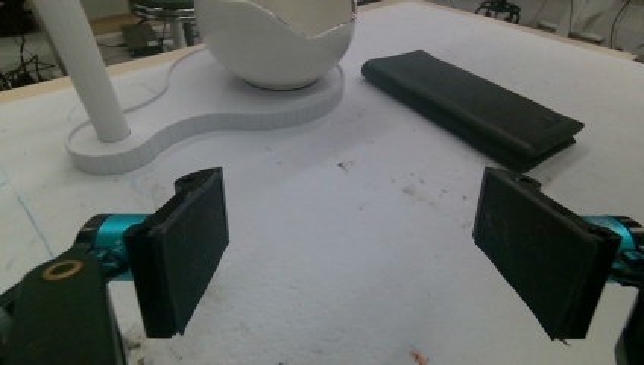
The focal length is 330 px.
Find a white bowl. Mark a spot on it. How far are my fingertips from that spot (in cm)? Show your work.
Where the fingertips would meet: pixel (350, 204), depth ≈ 11.4 cm
White bowl: pixel (278, 41), depth ≈ 24.2 cm
Ahead = object depth - fingertip depth = 24.2 - 11.4 = 12.8 cm
Right of the fingertips ≈ -4.2 cm
Down from the fingertips ≈ -11.1 cm
Distance = sqrt(ahead^2 + right^2 + down^2) = sqrt(12.8^2 + (-4.2)^2 + (-11.1)^2) = 17.5 cm
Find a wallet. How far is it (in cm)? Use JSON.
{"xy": [520, 133], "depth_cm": 25.8}
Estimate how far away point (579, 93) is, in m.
0.372
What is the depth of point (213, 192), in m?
0.080
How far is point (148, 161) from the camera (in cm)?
23.3
